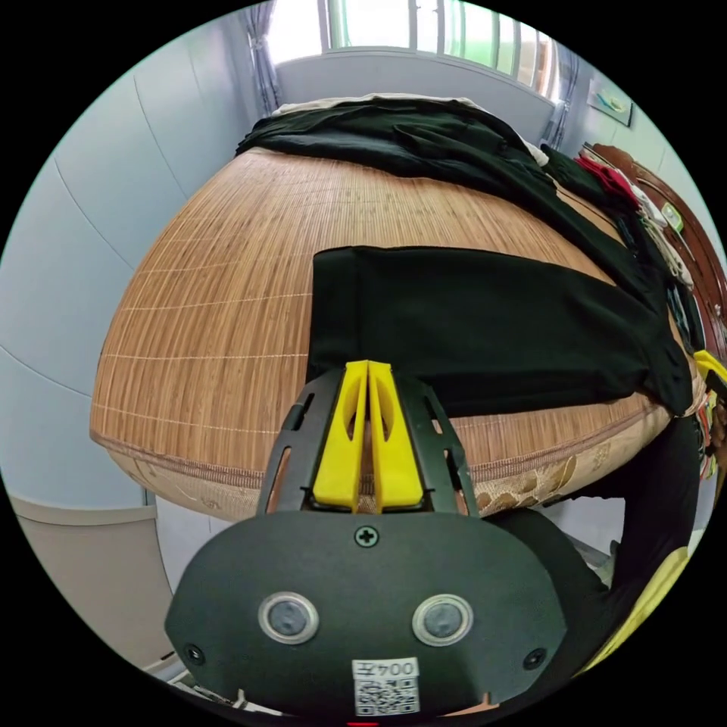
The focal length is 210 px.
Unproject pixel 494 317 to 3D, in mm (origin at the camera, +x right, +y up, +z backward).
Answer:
(182, 73, -264)

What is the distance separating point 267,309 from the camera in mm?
294

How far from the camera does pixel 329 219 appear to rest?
374mm

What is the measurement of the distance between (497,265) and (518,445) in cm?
27.2

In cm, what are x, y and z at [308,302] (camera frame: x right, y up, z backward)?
(-8.3, 9.8, -29.6)

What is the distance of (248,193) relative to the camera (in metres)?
0.43

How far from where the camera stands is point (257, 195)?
42.9cm

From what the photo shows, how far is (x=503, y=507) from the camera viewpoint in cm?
20.3

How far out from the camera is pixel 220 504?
0.22 metres

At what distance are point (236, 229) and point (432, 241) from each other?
0.43 metres

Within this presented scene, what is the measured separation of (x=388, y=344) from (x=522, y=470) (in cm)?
23.6

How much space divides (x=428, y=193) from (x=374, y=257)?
354mm

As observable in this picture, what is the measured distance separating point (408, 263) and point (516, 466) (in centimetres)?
30.9

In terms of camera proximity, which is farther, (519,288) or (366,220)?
(366,220)

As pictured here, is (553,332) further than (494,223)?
No

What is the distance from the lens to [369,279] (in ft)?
0.93

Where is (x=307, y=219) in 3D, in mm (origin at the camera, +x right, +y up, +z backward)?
(-124, 320, -379)

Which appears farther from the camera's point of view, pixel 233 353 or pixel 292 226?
pixel 292 226

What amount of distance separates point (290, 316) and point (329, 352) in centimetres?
9.1

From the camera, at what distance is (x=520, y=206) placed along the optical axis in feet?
1.39

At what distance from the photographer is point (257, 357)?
0.27 metres
